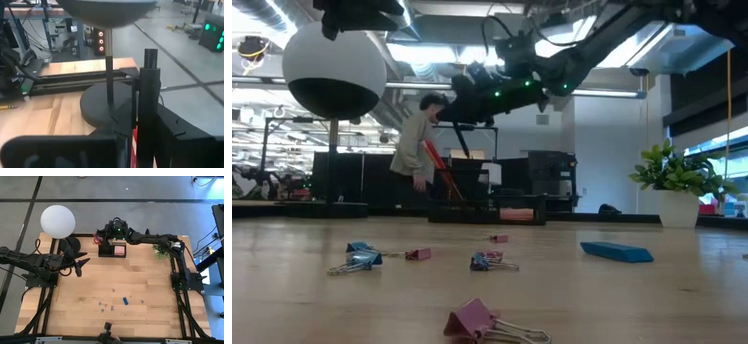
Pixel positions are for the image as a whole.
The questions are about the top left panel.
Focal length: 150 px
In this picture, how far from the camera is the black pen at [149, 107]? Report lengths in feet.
From the viewpoint of this photo, the black pen at [149, 107] is 0.3 feet away.
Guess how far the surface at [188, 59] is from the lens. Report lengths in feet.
The camera is separated from the surface at [188, 59] by 7.9 feet.
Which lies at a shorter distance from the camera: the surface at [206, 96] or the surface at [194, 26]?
Between the surface at [206, 96] and the surface at [194, 26], the one closer to the camera is the surface at [206, 96].
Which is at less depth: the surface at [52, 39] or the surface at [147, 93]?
Of the surface at [52, 39] and the surface at [147, 93], the lower depth value goes to the surface at [147, 93].
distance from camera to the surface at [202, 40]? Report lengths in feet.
Along the camera's viewing axis, the surface at [202, 40] is 9.5 feet out.
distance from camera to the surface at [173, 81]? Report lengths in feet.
The range from the camera to the surface at [173, 81] is 6.2 feet.
